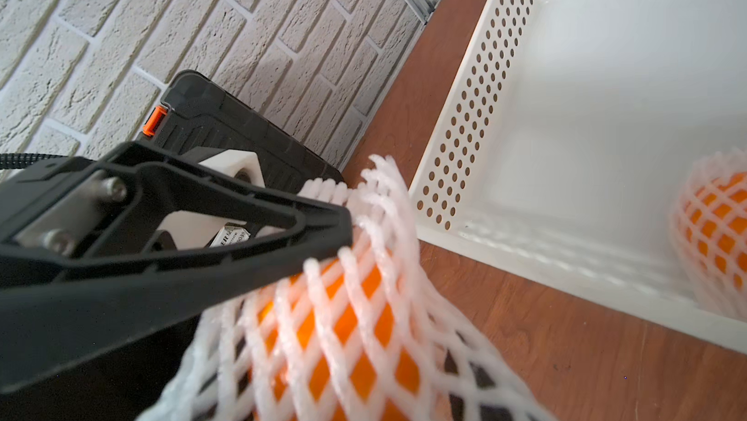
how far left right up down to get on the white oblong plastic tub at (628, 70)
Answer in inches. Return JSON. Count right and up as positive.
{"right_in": 9.4, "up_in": 1.7}
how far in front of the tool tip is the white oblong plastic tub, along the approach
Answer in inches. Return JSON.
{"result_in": 8.7}
